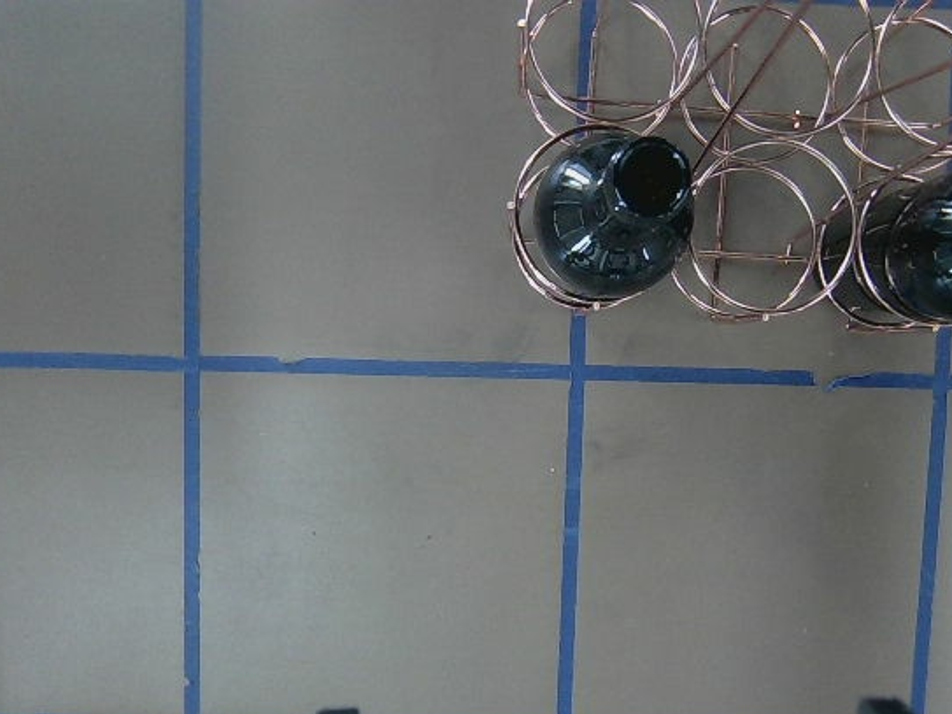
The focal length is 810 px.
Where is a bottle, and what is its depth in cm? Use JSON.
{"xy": [616, 193], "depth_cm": 26.2}
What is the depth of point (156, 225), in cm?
50.4
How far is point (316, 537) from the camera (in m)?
0.524
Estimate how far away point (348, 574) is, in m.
0.527
